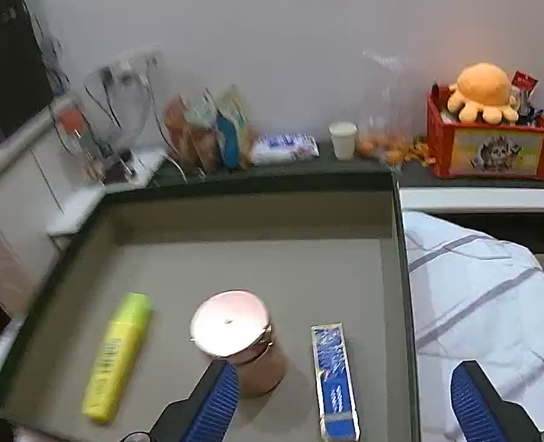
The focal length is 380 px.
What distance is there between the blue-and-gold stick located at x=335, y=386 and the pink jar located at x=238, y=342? Close to 6.2 centimeters.
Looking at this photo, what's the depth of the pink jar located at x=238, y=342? Roughly 19.4 centimeters.
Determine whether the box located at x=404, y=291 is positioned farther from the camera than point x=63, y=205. No
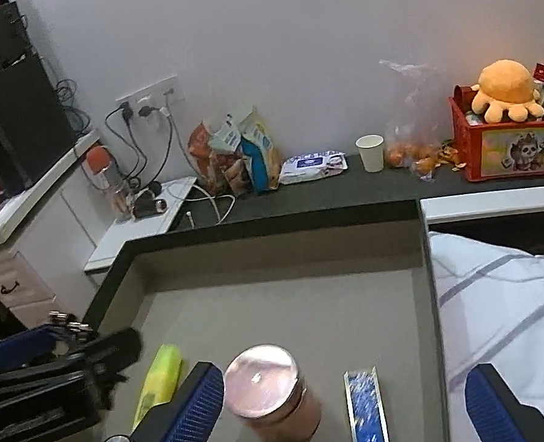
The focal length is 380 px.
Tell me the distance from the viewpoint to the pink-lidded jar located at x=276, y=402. 17.9 centimeters or so.
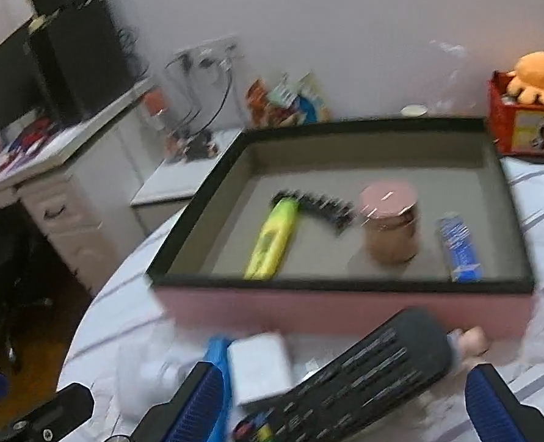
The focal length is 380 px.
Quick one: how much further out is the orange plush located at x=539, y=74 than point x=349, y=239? Something like 44.1 centimeters.
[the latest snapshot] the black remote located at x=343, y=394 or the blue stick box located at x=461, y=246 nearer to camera It's the black remote.
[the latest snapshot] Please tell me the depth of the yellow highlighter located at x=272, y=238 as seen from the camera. I'd estimate 33.6 centimeters.
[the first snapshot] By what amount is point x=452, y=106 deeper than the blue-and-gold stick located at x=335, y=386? 66.2 centimeters, approximately.
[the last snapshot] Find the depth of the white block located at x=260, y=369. The white block located at x=260, y=369 sits about 23.5 centimeters away.
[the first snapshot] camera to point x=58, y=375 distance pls It's about 26.0 centimeters away.
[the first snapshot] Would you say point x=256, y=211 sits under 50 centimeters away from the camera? Yes
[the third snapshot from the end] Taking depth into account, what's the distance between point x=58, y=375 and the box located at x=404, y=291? About 27.8 centimeters apart.
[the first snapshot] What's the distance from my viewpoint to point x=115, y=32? 102.1 centimeters.
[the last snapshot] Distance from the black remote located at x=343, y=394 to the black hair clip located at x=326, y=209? roughly 20.3 centimeters
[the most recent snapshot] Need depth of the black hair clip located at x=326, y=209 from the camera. Around 35.5 centimeters.
